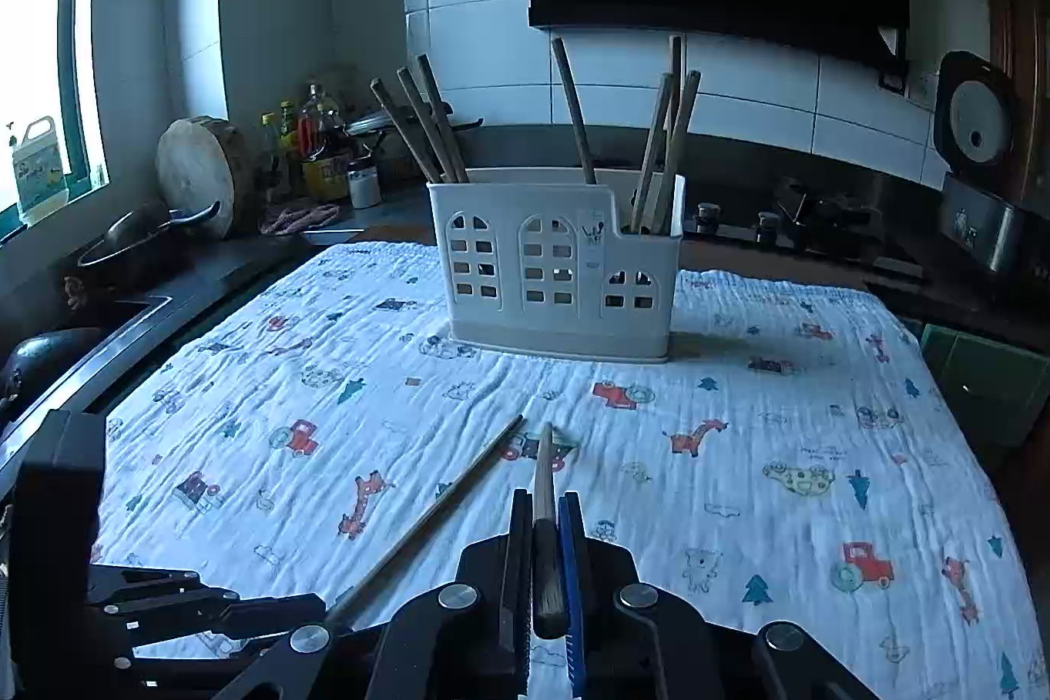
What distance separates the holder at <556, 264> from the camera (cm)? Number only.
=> 34.3
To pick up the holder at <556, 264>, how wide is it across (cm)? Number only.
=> 18.6
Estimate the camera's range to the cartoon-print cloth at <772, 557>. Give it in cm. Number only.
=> 22.3
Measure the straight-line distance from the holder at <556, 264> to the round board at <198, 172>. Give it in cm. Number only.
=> 89.5
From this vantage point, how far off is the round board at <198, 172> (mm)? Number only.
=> 728
